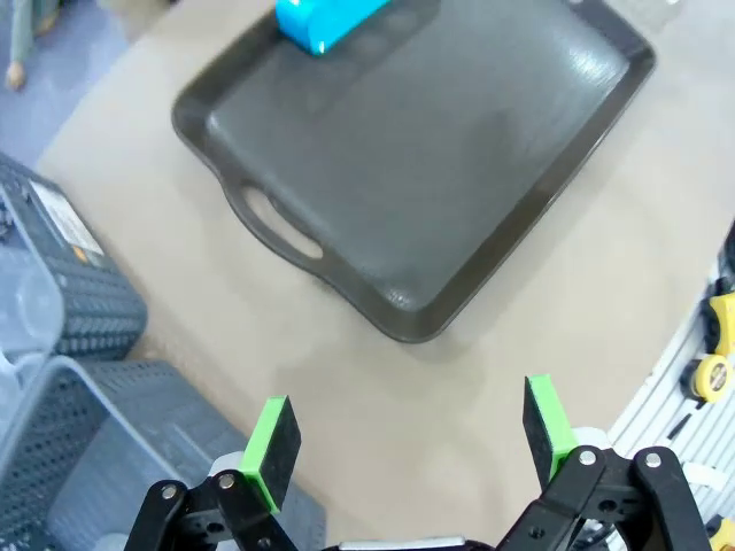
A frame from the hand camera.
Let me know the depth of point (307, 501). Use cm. 29.8 centimetres
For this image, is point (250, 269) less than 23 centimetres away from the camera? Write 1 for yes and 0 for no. 0
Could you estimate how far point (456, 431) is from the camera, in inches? 12.5 inches
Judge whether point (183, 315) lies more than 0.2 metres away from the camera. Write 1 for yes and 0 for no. 1
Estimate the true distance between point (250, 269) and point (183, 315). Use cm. 7.1 centimetres
